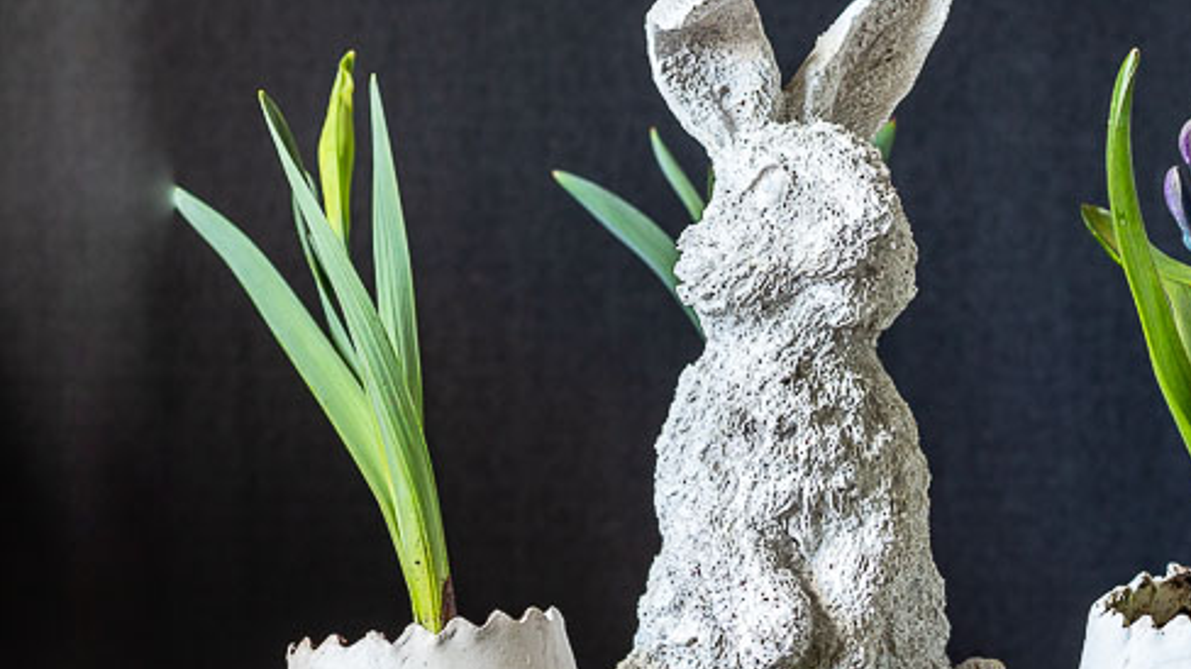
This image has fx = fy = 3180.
(1) Before I go further, how long is the green plant sprout near (355, 330) in cm? Roughly is fine.
Solution: Approx. 17 centimeters
(2) Depth reading at the concrete bunny statue in cm? Roughly is fine.
Solution: Approx. 96 centimeters
(3) Camera distance of the green plant sprout near (355, 330) in cm? Roughly is fine.
Solution: Approx. 95 centimeters
